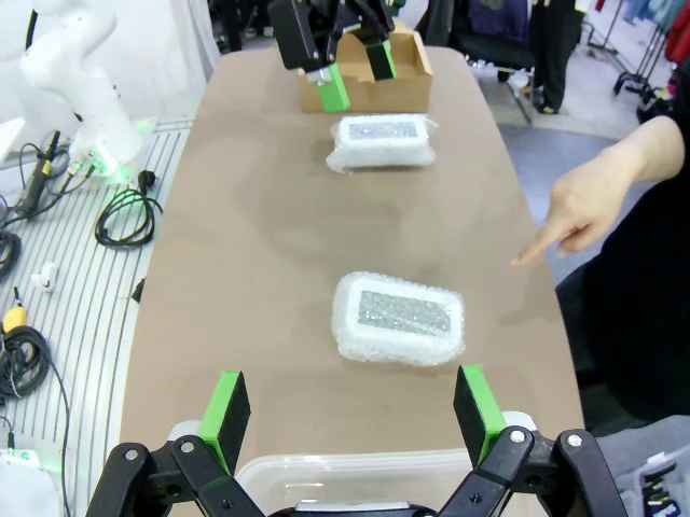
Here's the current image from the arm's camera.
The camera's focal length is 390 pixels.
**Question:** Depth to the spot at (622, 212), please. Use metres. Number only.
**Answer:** 1.816

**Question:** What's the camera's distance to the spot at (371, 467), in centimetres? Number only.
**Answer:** 32.2

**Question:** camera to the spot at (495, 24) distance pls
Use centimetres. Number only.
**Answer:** 195.3

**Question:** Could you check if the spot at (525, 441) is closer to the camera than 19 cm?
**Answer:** yes

